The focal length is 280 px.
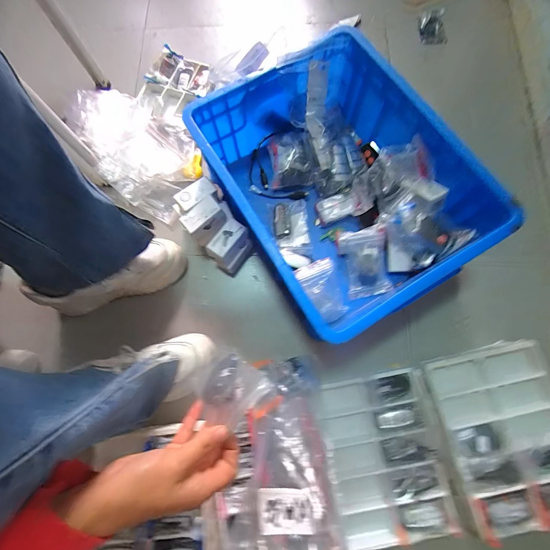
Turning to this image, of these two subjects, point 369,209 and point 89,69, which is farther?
point 89,69

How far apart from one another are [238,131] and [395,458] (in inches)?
24.60

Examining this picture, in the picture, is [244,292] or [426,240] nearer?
[426,240]

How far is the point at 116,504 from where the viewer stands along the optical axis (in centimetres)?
19.8

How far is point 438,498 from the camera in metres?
0.42

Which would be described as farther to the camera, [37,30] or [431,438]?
[37,30]

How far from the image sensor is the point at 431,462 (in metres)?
0.43

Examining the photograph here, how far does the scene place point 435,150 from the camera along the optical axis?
432 mm

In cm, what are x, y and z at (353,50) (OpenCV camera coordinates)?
(13.2, -37.5, 46.4)

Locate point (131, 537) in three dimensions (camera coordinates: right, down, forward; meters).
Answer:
(-0.206, 0.376, 0.399)

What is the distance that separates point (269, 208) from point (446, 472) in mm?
521

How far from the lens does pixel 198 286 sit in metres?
0.54

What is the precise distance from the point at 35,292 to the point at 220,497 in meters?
0.43

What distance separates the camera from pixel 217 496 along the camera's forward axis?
42.6 cm

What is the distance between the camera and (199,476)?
0.777ft

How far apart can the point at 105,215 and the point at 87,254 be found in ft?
0.21

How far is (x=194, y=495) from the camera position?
0.23m

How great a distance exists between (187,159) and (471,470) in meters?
0.72

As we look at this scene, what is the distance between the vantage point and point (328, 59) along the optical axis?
491mm

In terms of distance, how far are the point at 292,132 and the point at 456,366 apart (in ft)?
1.69

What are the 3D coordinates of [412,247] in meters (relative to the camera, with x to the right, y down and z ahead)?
(0.237, -0.047, 0.480)

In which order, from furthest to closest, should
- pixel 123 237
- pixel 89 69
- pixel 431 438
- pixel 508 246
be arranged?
pixel 89 69
pixel 508 246
pixel 431 438
pixel 123 237

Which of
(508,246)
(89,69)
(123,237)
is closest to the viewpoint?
(123,237)
